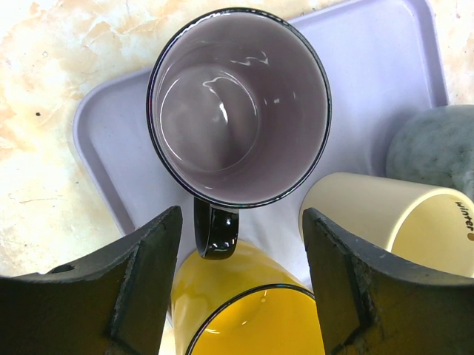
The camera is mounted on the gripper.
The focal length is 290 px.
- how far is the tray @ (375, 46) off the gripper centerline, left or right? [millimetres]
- right: 114 millimetres
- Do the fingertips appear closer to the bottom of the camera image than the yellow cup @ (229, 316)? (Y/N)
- N
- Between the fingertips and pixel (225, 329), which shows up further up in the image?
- the fingertips
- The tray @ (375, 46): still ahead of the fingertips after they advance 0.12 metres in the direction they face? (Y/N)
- Y
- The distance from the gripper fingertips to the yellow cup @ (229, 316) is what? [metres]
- around 0.119 metres
